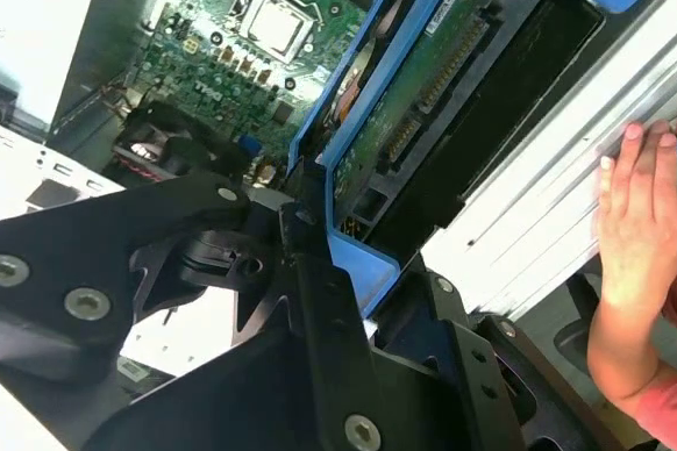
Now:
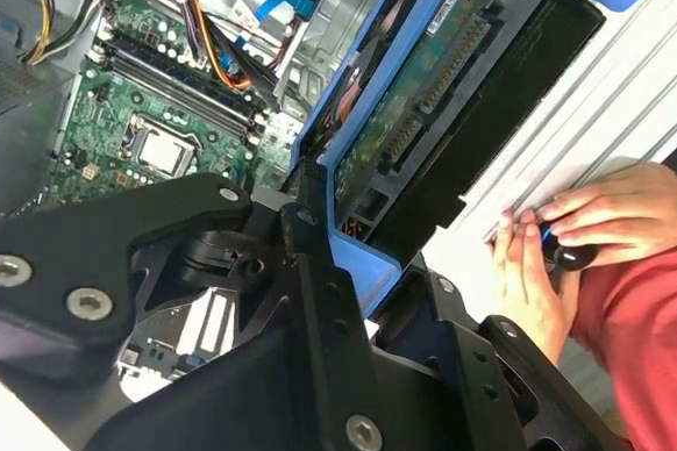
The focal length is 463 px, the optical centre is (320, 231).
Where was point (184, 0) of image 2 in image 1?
out of view
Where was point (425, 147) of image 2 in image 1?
moved
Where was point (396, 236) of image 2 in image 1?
moved
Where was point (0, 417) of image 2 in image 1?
on the gripper
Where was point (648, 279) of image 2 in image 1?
out of view
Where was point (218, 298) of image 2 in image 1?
hidden
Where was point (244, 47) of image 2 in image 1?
out of view
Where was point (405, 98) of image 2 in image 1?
moved
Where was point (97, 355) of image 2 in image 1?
on the gripper
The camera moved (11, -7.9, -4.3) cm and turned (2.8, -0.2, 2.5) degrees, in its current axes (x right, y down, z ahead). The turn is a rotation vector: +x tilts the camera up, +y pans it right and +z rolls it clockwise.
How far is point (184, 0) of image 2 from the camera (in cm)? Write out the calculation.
In image 1: out of view, so can't triangulate
Depth by eye ≈ 32.8 cm
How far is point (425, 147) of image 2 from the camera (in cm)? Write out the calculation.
In image 1: it moved, so can't triangulate
Depth by eye ≈ 12.2 cm
